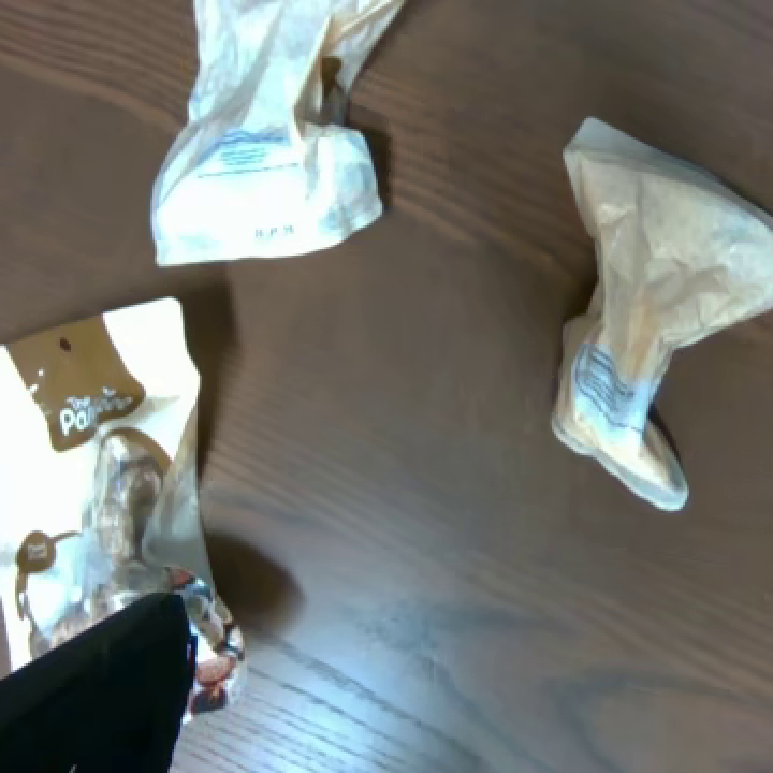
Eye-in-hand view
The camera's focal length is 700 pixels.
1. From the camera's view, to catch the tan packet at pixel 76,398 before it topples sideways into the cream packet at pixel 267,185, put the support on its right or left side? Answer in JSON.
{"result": "right"}
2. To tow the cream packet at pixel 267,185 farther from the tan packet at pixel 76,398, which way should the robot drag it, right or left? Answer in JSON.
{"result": "right"}
